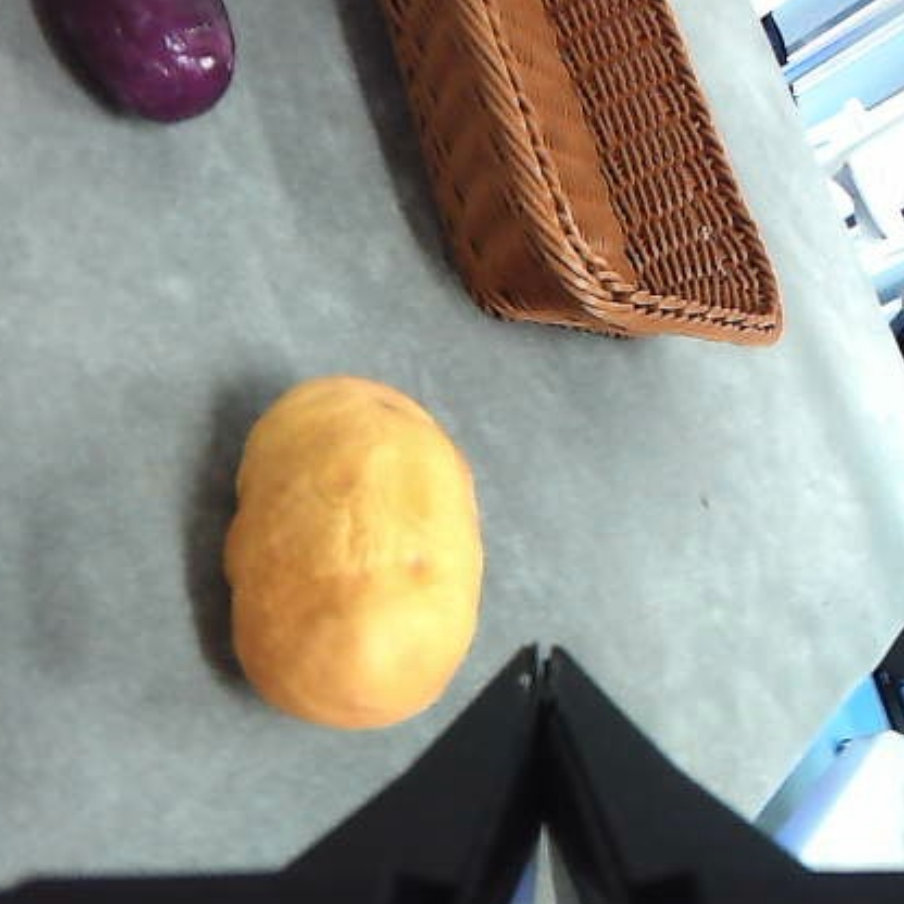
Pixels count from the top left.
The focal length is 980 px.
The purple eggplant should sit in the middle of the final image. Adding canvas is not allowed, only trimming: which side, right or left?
right
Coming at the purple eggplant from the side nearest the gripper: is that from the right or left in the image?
right
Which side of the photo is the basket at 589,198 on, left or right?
right
